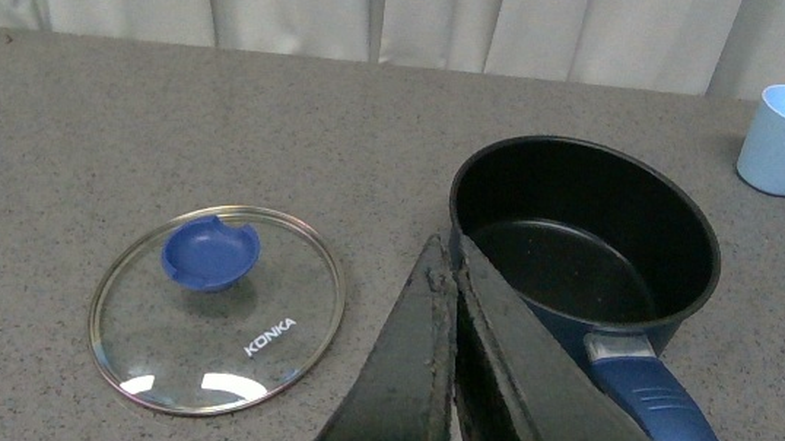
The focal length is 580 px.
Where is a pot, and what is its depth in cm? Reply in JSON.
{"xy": [603, 246], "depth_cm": 45.8}
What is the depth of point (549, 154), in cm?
43.6
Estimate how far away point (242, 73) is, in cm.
65.2
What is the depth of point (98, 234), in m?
0.44
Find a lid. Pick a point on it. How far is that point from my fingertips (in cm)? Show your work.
Where the fingertips would meet: pixel (447, 255), depth ≈ 10.2 cm
Lid: pixel (218, 308), depth ≈ 39.6 cm
Ahead = object depth − fingertip depth = 39.6 − 10.2 = 29.4 cm
Right of the fingertips ≈ -12.6 cm
Down from the fingertips ≈ 9.0 cm
Straight-line distance = √(ahead² + right² + down²) = √(29.4² + (-12.6)² + 9.0²) = 33.2 cm
